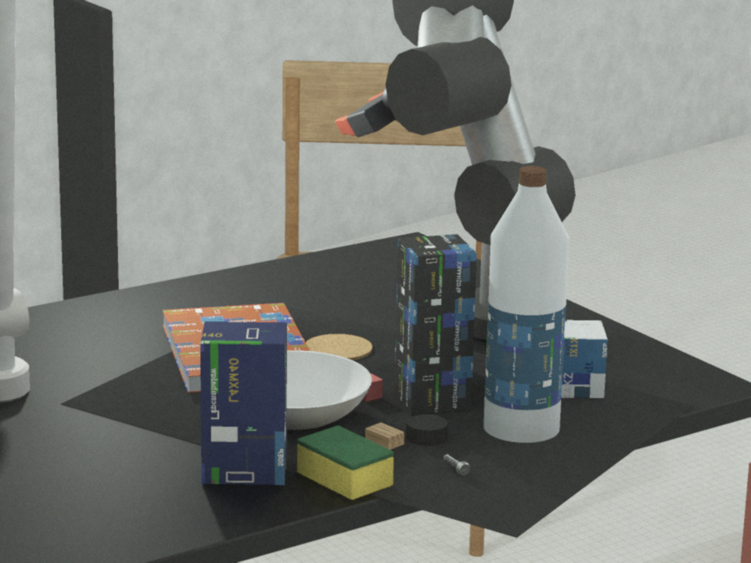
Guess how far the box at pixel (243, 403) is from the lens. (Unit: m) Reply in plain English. The camera is 2.20 m from the box at pixel (243, 403).
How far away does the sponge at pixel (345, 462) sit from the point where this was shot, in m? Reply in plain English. The depth is 2.19 m.
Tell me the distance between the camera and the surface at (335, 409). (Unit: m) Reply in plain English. 2.33 m or so.
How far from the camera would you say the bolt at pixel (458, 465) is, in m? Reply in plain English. 2.26 m, roughly.
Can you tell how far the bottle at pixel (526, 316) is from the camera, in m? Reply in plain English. I'd estimate 2.30 m.
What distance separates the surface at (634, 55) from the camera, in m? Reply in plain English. Estimated at 6.33 m.
